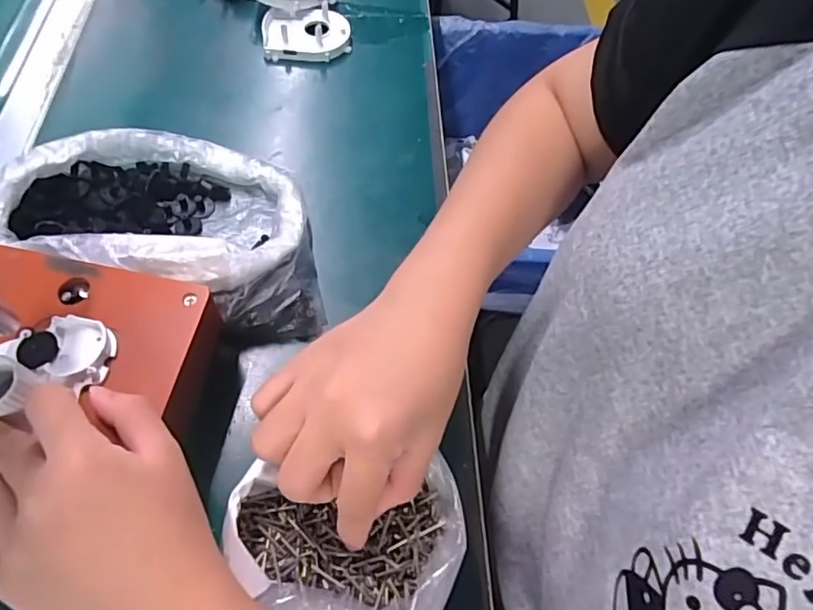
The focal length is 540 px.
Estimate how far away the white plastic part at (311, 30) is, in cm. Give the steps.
Edges: (261, 34), (351, 34)
Real size ≈ 8.6 cm
Size in pixels = 351 - 261 = 90 px
Distance = focal length · real size / size in pixels = 540 · 8.6 / 90 = 51.6 cm
